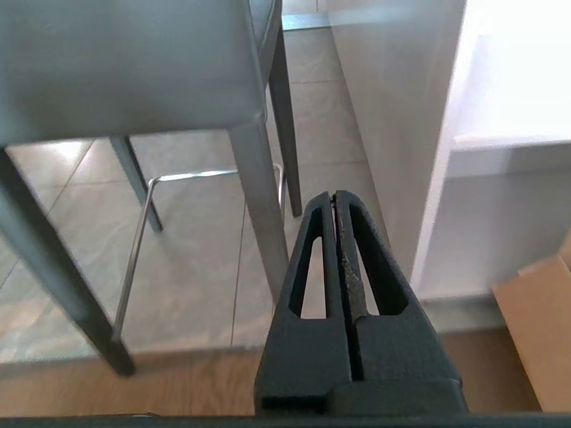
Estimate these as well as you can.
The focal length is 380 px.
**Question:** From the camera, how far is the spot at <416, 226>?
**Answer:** Close to 59.3 centimeters.

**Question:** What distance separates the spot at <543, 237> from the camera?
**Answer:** Estimated at 74.6 centimeters.

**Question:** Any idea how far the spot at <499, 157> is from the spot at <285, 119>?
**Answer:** Looks like 50.1 centimeters.

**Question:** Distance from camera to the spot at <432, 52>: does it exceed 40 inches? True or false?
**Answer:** false

